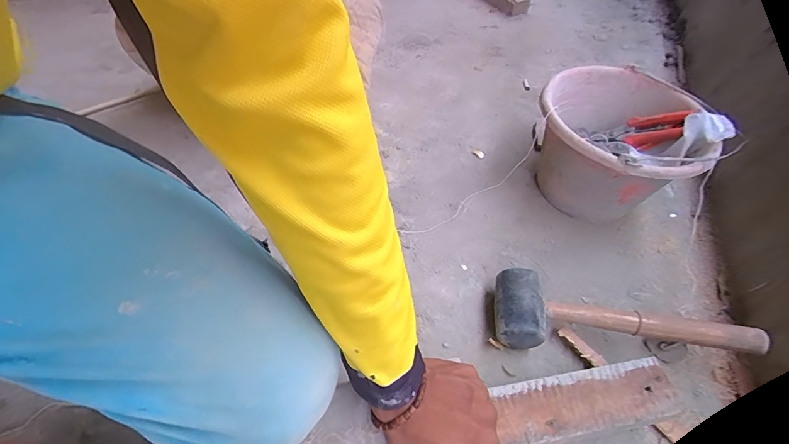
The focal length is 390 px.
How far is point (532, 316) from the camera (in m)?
0.461
